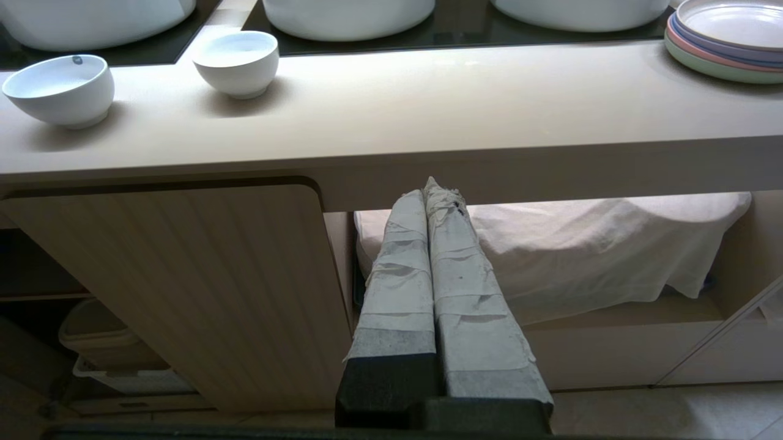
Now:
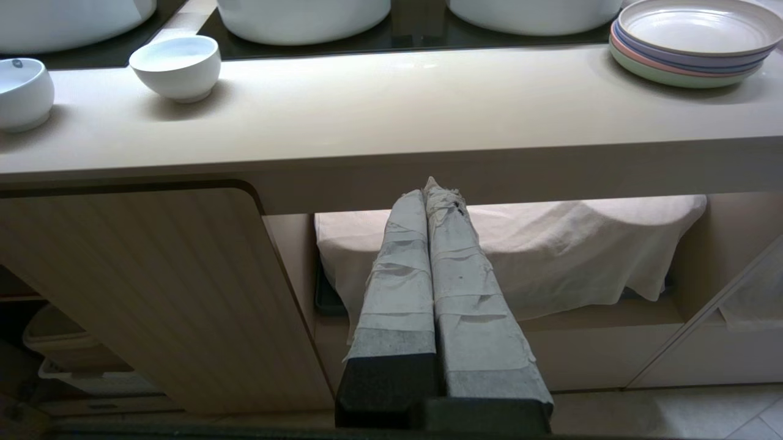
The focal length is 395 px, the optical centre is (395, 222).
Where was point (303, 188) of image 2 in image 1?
[368, 184]
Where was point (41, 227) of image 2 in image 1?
[101, 224]
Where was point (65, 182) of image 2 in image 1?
[129, 179]
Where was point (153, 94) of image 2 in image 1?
[211, 90]
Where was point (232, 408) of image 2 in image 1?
[263, 406]
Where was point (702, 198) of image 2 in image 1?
[747, 195]
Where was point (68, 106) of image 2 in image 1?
[125, 103]
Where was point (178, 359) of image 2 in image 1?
[217, 357]
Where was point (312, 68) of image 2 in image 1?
[364, 64]
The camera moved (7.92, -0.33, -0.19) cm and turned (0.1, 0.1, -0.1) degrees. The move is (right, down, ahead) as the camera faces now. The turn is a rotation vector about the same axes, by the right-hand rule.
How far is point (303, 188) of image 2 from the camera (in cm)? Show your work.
In image 1: (368, 184)
Lens distortion: small
Without the rotation = (368, 184) rotated by (-0.1, -0.1, 0.1) degrees = (367, 185)
Shift in x = 367 - 303 = 64 px
Pixels from centre = 367 - 395 = -28 px
Depth = (focal length · move right - pixels from centre · move ahead) / shift = (395 · 7.92 - (-28) · (-0.19)) / 64 = (3128.4 - 5.32) / 64 = 3123.08 / 64 = 48.8 cm
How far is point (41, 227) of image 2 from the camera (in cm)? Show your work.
In image 1: (101, 224)
Lens distortion: small
Without the rotation = (101, 224) rotated by (-0.1, -0.1, 0.1) degrees = (100, 224)
Shift in x = 100 - 41 = 59 px
Pixels from centre = 100 - 395 = -295 px
Depth = (focal length · move right - pixels from centre · move ahead) / shift = (395 · 7.92 - (-295) · (-0.19)) / 59 = (3128.4 - 56.05) / 59 = 3072.35 / 59 = 52.1 cm
